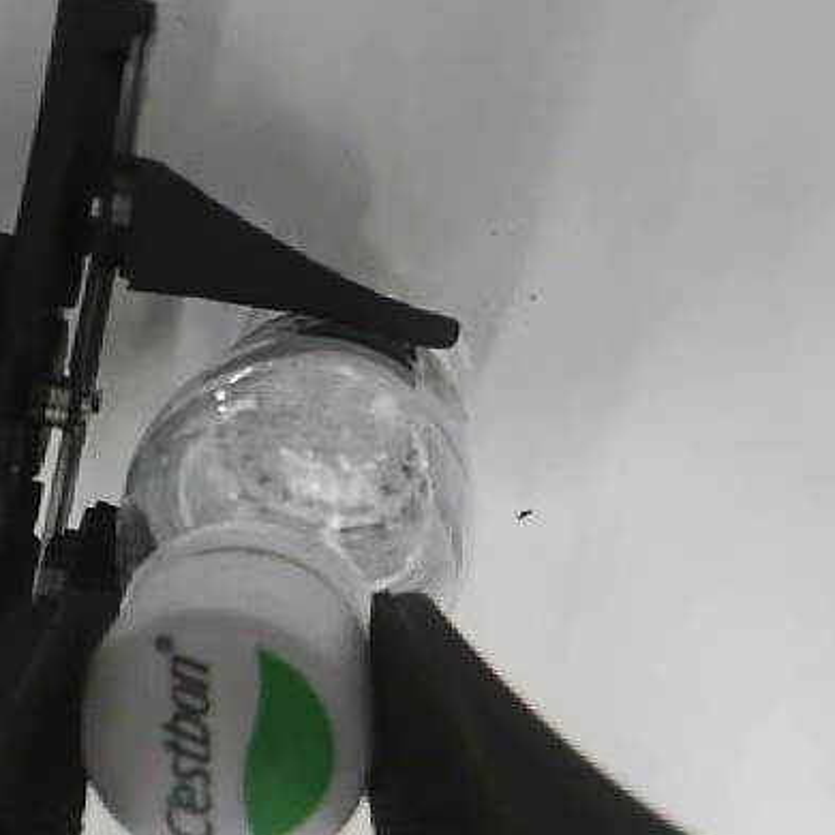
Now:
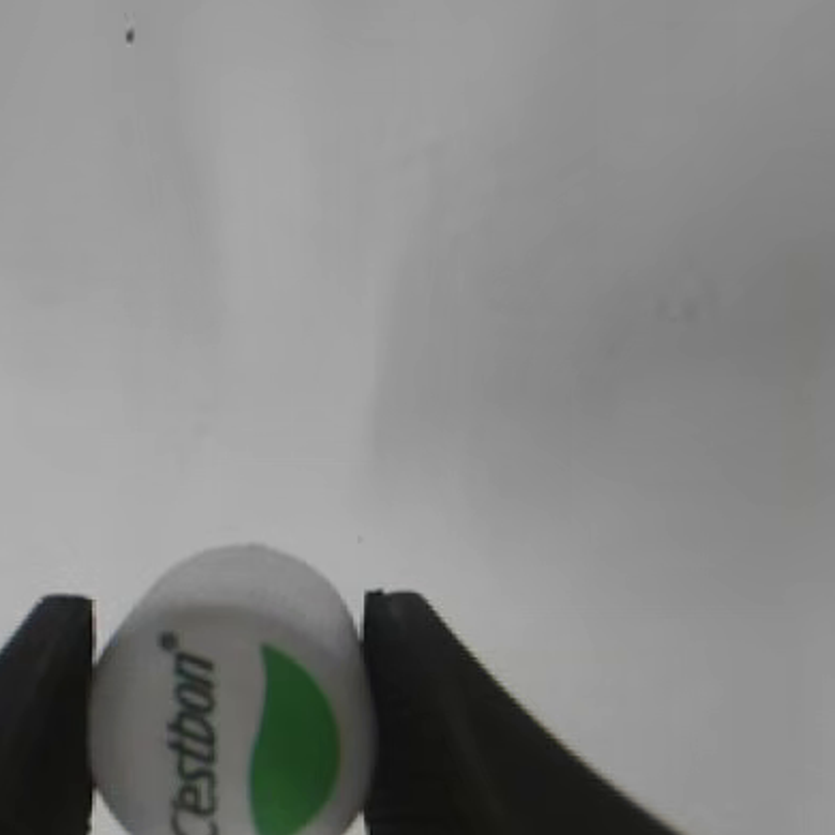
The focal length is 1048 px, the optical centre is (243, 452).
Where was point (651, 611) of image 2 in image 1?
out of view
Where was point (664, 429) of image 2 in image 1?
out of view
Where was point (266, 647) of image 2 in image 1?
moved
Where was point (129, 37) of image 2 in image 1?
out of view
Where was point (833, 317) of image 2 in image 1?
out of view
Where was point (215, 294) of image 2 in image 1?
out of view
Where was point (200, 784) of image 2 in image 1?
moved
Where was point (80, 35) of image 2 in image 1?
out of view
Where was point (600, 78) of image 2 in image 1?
out of view
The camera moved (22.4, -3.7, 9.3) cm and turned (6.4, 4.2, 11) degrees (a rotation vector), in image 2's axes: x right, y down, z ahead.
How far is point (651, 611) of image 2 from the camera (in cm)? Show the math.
In image 1: out of view, so can't triangulate
Depth by eye ≈ 15.3 cm
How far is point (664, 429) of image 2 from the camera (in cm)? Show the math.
In image 1: out of view, so can't triangulate
Depth by eye ≈ 14.8 cm
